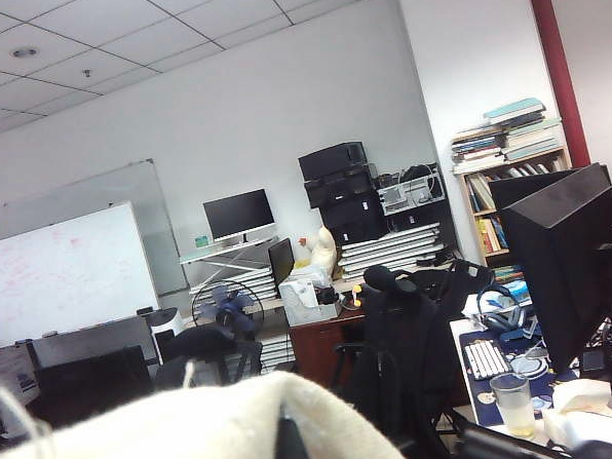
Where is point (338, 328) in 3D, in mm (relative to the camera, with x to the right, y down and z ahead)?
(208, 635, 3014)

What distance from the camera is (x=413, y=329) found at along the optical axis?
1.725 m

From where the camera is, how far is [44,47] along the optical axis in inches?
119.01

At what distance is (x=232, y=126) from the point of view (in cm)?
394.1

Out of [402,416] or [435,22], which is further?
[435,22]

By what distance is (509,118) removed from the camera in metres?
2.962

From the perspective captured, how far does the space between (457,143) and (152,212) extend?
261.7 cm

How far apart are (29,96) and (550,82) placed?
386.6 cm

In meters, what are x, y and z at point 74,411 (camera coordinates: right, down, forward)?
(-1.877, 1.473, 3.845)

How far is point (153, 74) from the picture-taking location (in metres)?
3.946

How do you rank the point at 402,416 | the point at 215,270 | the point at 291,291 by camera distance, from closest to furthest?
the point at 402,416 → the point at 291,291 → the point at 215,270

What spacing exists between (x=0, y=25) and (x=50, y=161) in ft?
6.037

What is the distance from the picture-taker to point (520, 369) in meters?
1.502

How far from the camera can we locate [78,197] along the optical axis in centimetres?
424.5

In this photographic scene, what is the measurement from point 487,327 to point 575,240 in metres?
0.859

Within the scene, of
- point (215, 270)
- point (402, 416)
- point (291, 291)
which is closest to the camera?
point (402, 416)

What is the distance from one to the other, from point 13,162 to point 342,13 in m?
3.243

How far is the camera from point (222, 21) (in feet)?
10.827

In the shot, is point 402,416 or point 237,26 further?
point 237,26

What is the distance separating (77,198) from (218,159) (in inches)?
53.87

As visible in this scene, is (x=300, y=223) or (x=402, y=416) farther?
(x=300, y=223)

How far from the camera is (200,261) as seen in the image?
12.883ft

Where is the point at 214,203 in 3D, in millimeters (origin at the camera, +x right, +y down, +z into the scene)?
(-737, -206, 3746)
